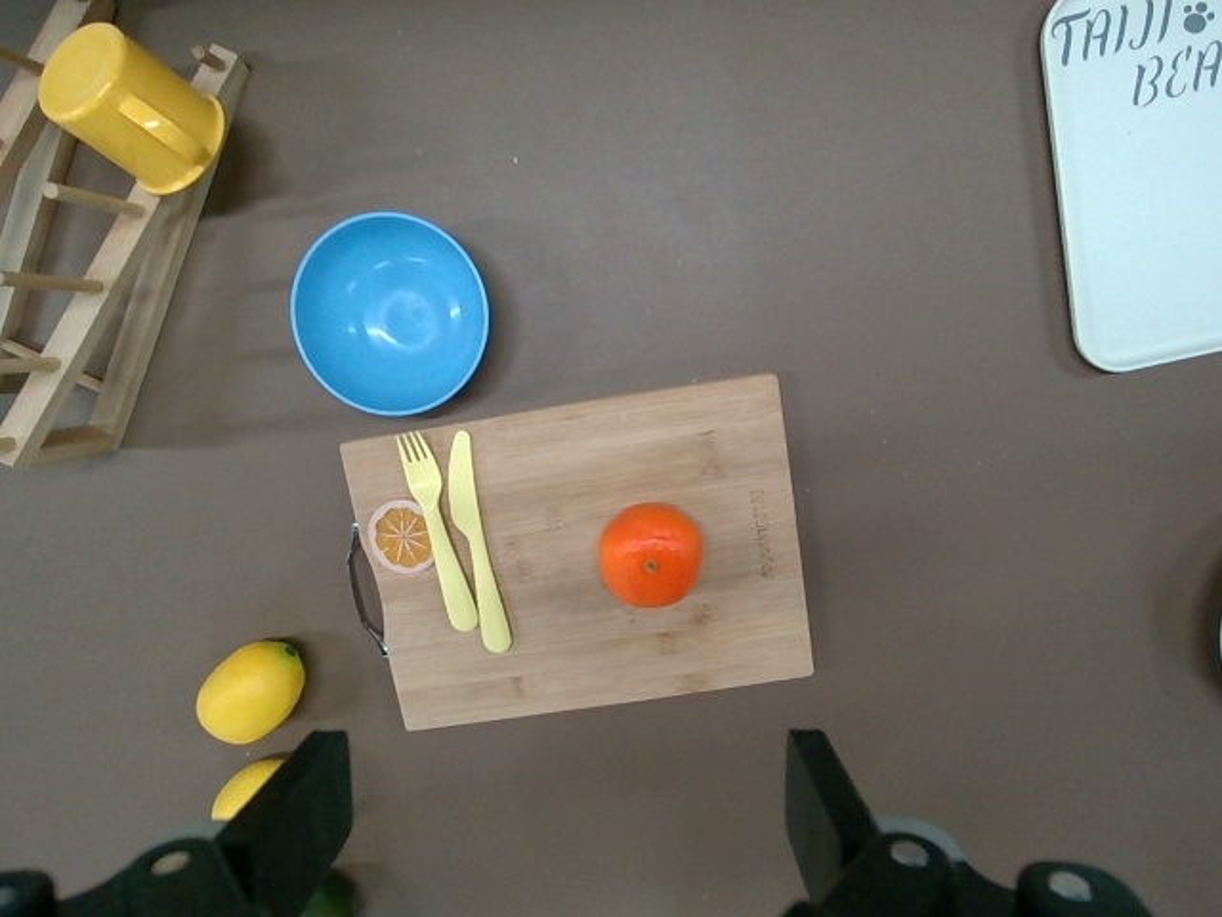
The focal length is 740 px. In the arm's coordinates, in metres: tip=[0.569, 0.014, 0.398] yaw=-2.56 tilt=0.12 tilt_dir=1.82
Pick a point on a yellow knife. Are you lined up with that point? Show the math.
Yellow knife: pixel (464, 505)
Where the gripper would land: (624, 442)
Error right in the picture ≈ -0.120 m
Error up in the picture ≈ -0.044 m
Picture right, in the arm's axes = (cos(yaw), sin(yaw)) = (cos(-2.56), sin(-2.56)) = (-0.836, -0.549)
Picture up, in the arm's axes = (-sin(yaw), cos(yaw)) = (0.549, -0.836)
Move = error right * picture right + error up * picture up = -0.120 * (-0.836, -0.549) + (-0.044) * (0.549, -0.836) = (0.076, 0.103) m
Goal = tip + move = (0.569, 0.014) + (0.076, 0.103) = (0.645, 0.117) m
Length of the move = sqrt(0.076^2 + 0.103^2) = 0.128 m
Lined up (within 0.02 m)? 0.128 >= 0.02, so no
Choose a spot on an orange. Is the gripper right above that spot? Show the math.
Orange: pixel (652, 549)
Where the gripper would land: (624, 442)
Error right in the picture ≈ 0.020 m
Error up in the picture ≈ -0.063 m
Picture right, in the arm's axes = (cos(yaw), sin(yaw)) = (cos(-2.56), sin(-2.56)) = (-0.836, -0.549)
Picture up, in the arm's axes = (-sin(yaw), cos(yaw)) = (0.549, -0.836)
Move = error right * picture right + error up * picture up = 0.020 * (-0.836, -0.549) + (-0.063) * (0.549, -0.836) = (-0.051, 0.042) m
Goal = tip + move = (0.569, 0.014) + (-0.051, 0.042) = (0.518, 0.056) m
Length of the move = sqrt((-0.051)^2 + 0.042^2) = 0.066 m
Lined up (within 0.02 m)? 0.066 >= 0.02, so no
